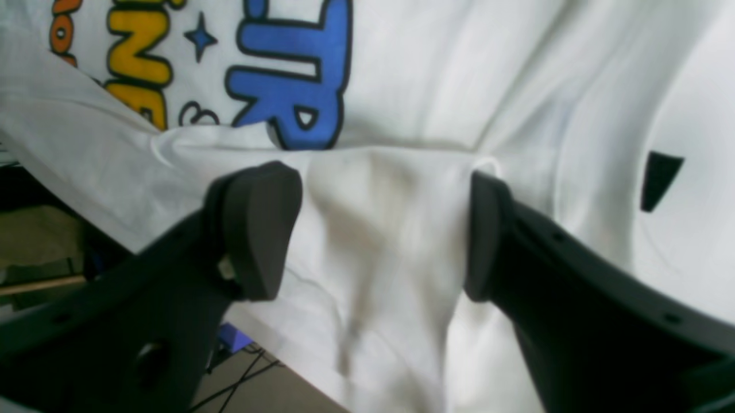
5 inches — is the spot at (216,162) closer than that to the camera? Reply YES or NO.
NO.
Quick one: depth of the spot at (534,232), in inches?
Approximately 2.9 inches.
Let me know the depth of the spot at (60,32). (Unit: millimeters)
Approximately 238 millimeters.
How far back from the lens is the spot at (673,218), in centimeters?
Approximately 11.2 centimeters.
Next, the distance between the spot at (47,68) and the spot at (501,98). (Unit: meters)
Approximately 0.313 meters.
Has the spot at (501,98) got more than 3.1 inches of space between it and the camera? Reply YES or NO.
YES.
